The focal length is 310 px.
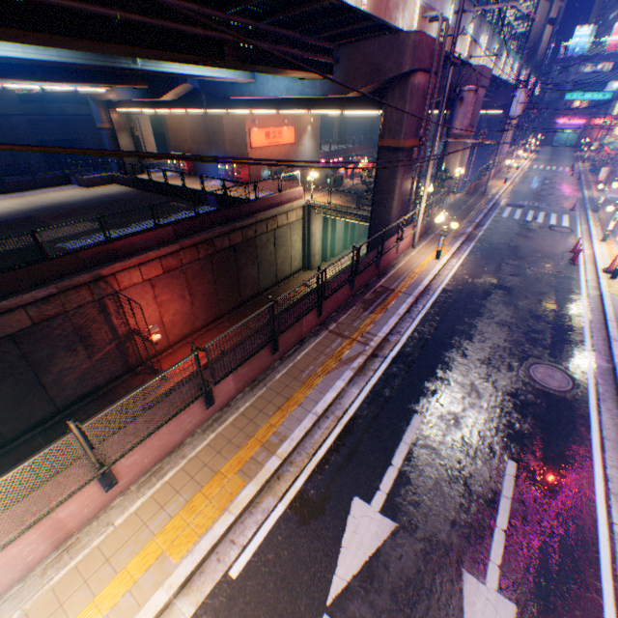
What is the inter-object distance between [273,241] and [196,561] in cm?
2093

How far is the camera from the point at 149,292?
54.7ft

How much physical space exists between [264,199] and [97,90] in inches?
754

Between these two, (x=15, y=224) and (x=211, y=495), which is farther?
(x=15, y=224)

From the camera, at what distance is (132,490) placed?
6113 millimetres

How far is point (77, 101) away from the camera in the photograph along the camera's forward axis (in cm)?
3741

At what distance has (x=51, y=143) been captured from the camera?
38.7 metres

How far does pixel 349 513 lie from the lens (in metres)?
6.02

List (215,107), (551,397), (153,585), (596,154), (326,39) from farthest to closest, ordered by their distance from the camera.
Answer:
1. (596,154)
2. (215,107)
3. (326,39)
4. (551,397)
5. (153,585)

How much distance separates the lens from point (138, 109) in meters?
28.0

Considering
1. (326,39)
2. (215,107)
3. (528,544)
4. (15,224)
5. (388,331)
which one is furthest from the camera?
(215,107)

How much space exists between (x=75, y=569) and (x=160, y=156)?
6.60 meters

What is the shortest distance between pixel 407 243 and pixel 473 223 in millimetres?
7760

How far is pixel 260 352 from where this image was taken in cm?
845

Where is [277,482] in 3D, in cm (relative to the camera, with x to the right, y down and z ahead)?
(-66, 364, 649)

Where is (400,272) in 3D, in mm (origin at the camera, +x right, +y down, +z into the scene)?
(4280, -1698, 14492)

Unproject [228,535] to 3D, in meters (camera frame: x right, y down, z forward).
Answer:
(-1.48, 4.16, 5.68)

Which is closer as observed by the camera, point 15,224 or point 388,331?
point 388,331

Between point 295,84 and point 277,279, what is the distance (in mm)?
13341

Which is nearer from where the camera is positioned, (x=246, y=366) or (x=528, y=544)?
(x=528, y=544)

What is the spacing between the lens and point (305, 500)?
6207mm

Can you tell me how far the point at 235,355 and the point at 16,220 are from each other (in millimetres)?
22469

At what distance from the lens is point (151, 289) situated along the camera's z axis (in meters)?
16.7
